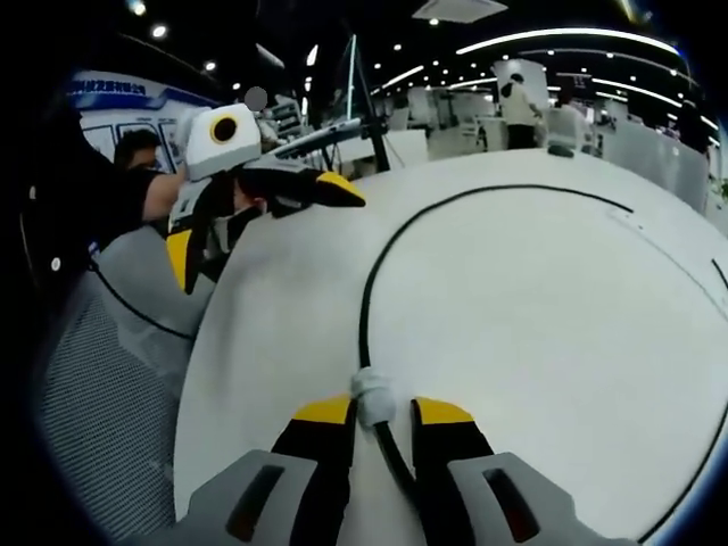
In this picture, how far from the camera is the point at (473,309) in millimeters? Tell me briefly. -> The depth is 163 mm.
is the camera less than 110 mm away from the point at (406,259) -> No.
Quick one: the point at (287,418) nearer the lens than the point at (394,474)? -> No.
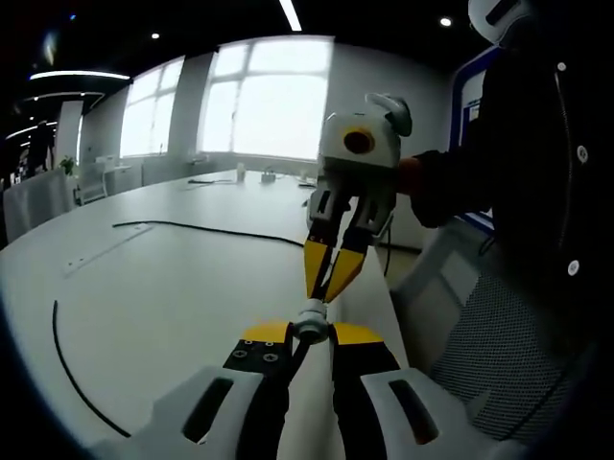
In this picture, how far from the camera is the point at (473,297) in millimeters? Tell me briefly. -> The depth is 176 mm.
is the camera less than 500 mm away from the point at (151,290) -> Yes.
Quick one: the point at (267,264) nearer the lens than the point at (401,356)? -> No.
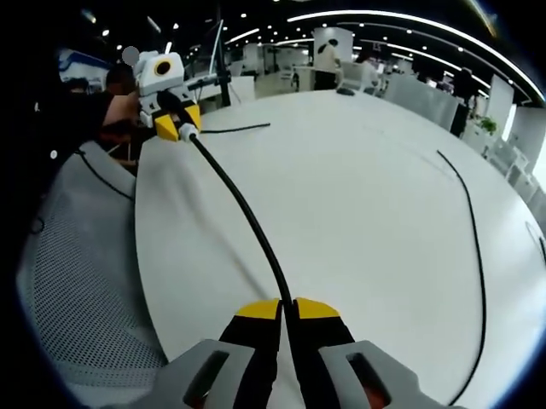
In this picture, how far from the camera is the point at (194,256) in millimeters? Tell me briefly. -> The depth is 181 mm.
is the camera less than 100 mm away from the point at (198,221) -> No.
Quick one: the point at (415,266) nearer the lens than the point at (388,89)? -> Yes.
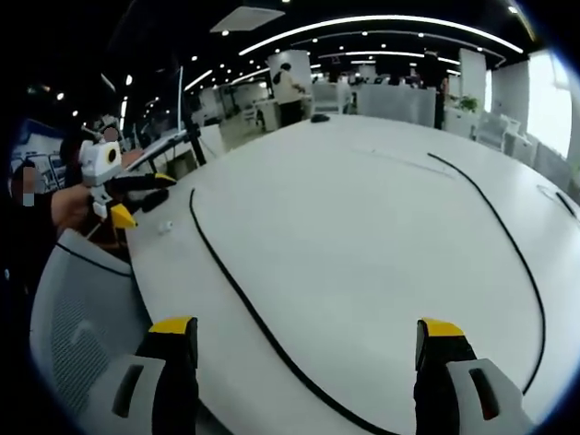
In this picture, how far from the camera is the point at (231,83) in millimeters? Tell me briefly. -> The depth is 4578 mm.
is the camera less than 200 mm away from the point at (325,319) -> Yes.
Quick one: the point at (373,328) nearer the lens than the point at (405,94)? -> Yes.
